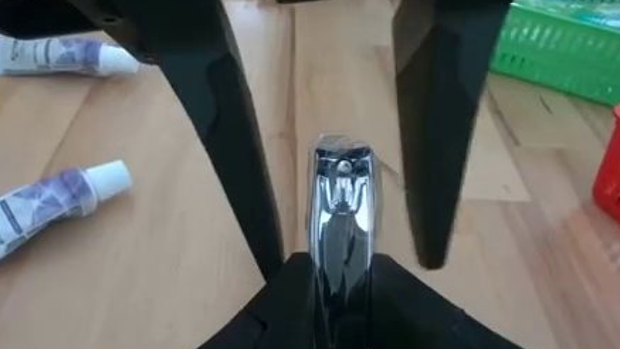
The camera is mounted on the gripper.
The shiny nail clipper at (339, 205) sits 106 mm from the camera.
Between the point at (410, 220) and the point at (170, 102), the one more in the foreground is the point at (410, 220).
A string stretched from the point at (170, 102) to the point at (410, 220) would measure 230 mm.
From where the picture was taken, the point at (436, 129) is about 100 mm away.
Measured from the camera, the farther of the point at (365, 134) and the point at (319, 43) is the point at (319, 43).
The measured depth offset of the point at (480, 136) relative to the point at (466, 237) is 66 mm.
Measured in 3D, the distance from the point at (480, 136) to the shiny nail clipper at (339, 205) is 226 mm.
